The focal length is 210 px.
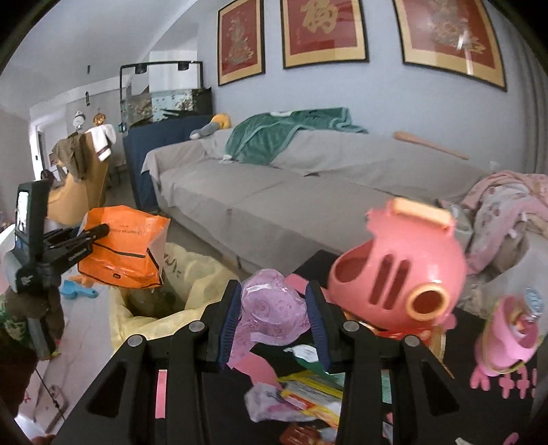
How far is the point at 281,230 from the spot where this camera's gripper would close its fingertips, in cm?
61.6

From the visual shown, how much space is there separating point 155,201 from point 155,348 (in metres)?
2.097

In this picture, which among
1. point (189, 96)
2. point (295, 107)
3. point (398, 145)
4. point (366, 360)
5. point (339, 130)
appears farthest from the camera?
point (189, 96)

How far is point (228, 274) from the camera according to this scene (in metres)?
0.355

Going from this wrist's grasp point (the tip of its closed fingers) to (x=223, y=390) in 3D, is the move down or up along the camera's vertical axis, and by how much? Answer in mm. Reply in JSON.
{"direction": "down", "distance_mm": 156}

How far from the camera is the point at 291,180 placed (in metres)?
1.152

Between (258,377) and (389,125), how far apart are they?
135.3 centimetres

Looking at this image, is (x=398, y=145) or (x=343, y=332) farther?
(x=398, y=145)

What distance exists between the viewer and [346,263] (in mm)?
354

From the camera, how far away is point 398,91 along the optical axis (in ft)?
2.868

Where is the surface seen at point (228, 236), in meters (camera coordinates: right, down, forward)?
(-0.218, 0.020, 1.029)

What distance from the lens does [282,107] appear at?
4.885ft

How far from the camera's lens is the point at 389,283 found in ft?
0.712

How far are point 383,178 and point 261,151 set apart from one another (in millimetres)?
876

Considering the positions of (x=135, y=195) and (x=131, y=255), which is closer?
(x=131, y=255)

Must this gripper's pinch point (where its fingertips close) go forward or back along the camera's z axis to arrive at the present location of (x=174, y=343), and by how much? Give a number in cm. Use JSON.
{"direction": "back", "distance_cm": 6.5}

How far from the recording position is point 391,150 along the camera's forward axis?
91.4cm

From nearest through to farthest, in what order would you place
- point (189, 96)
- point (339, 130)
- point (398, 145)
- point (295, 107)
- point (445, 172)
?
point (445, 172) < point (398, 145) < point (339, 130) < point (295, 107) < point (189, 96)

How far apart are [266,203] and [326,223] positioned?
305 millimetres

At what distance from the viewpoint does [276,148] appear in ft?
4.481

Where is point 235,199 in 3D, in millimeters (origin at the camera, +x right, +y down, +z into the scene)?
(-176, -156, 987)

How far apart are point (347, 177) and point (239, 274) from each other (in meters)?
0.812

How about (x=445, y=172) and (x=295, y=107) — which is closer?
(x=445, y=172)

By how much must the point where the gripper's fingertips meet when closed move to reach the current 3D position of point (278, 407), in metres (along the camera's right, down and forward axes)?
(0.005, 0.129, 0.018)

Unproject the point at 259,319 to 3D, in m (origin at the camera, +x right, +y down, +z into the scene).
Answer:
(-0.008, 0.050, 0.115)

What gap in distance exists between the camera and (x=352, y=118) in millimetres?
1159

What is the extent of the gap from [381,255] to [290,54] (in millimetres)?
1702
